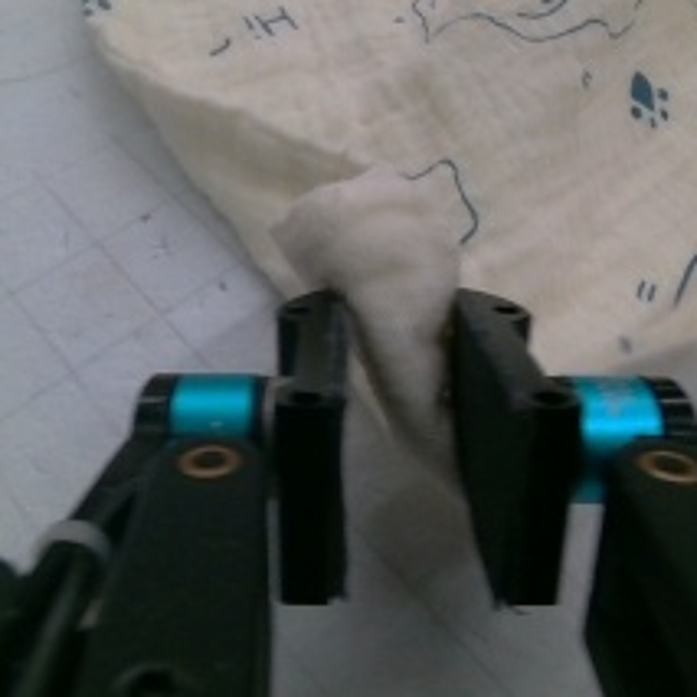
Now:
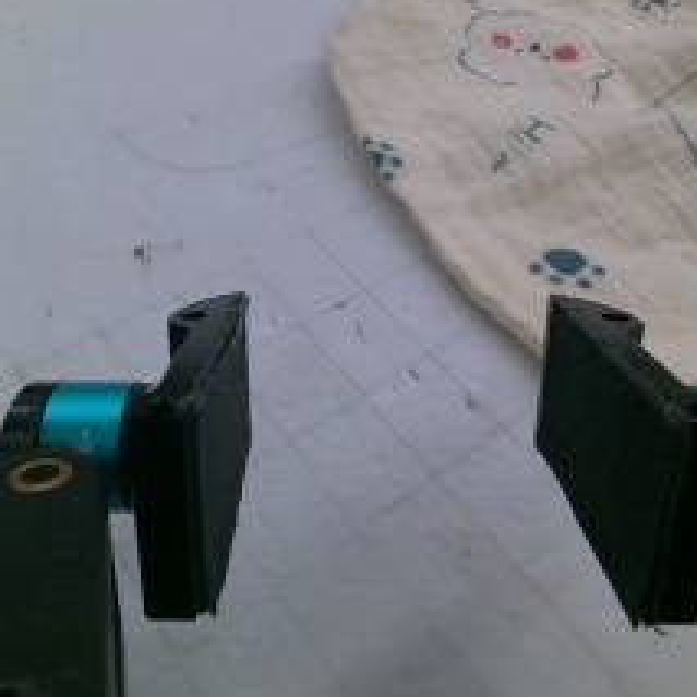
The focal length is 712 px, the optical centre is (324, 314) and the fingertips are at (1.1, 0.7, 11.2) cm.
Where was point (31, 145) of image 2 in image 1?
out of view
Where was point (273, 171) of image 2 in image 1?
[81, 76]
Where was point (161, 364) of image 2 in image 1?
out of view
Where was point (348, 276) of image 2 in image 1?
[156, 184]
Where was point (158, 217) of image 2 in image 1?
out of view
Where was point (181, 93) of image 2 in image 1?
out of view
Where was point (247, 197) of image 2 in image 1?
[49, 108]
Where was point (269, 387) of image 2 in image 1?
[55, 315]
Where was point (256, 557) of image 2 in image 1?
[21, 505]
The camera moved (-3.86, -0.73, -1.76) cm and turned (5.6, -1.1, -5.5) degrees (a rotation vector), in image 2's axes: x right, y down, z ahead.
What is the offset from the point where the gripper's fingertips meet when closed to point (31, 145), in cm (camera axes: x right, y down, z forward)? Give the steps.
Same point in image 1: out of view, so can't triangulate
Estimated depth: about 20.5 cm
Right of the camera = (x - centre x) * depth / focal length = (31 - 324) * 20.5 / 712 = -8.4 cm
Down from the camera = (y - centre y) * depth / focal length = (145 - 314) * 20.5 / 712 = -4.9 cm
Offset = (right, down, depth) - fingertips = (-8.4, -4.9, 20.5) - (1.1, 0.7, 11.2) = (-9.5, -5.6, 9.3) cm
Is that point where the fingertips would close? no
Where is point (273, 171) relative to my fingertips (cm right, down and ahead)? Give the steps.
Same point in image 1: (81, 76)
Lens distortion: small
With the camera's turn undone = (81, 76) rotated by (-5.6, 1.1, 5.5) degrees = (123, 132)
Parallax in x = 123 - 273 = -150 px
Pixels from centre = 123 - 324 = -201 px
Depth = (focal length * move right - pixels from centre * move ahead) / parallax = (712 * (-3.86) - (-201) * (-1.76)) / (-150) = (-2748.32 - 353.76) / (-150) = -3102.08 / (-150) = 20.7 cm
Right of the camera = (x - centre x) * depth / focal length = (273 - 324) * 20.7 / 712 = -1.5 cm
Down from the camera = (y - centre y) * depth / focal length = (171 - 314) * 20.7 / 712 = -4.2 cm
Offset = (right, down, depth) - fingertips = (-1.5, -4.2, 20.7) - (1.1, 0.7, 11.2) = (-2.6, -4.9, 9.5) cm
Is that point where the fingertips would close? no
